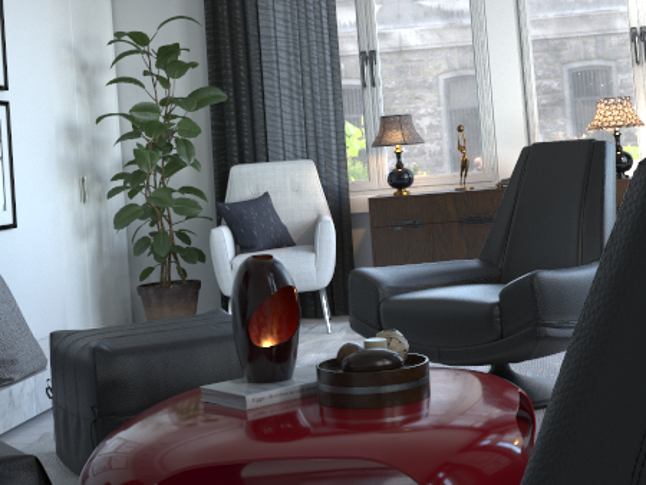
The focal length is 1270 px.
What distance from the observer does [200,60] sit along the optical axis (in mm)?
6848

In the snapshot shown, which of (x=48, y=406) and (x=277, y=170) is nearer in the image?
(x=48, y=406)

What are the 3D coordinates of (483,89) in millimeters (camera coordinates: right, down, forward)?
(837, -796, 6583)

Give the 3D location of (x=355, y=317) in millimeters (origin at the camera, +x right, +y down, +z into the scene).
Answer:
(108, 245, 4254)

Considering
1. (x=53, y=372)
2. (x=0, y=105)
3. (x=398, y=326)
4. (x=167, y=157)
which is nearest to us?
(x=53, y=372)

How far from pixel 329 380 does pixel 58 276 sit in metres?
3.30

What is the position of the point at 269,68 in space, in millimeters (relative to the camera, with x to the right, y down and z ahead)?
(-284, -917, 6665)

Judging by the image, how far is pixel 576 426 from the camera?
905mm

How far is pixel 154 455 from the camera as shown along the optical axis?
2564 millimetres

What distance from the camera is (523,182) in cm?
446

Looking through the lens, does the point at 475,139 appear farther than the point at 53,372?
Yes

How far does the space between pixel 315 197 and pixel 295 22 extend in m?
0.93

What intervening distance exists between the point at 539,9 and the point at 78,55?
93.7 inches

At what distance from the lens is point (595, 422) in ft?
2.92

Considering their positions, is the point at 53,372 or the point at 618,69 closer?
the point at 53,372

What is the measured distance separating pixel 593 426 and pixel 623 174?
5.41 metres

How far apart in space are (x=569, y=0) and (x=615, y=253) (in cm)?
586

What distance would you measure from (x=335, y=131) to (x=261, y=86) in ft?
1.50

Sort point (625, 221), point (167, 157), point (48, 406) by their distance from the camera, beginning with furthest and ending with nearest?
1. point (167, 157)
2. point (48, 406)
3. point (625, 221)

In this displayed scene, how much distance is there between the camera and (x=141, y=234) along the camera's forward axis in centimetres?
698

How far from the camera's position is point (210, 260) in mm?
6926

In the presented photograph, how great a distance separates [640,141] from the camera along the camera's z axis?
6460 millimetres

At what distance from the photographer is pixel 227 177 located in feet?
22.2
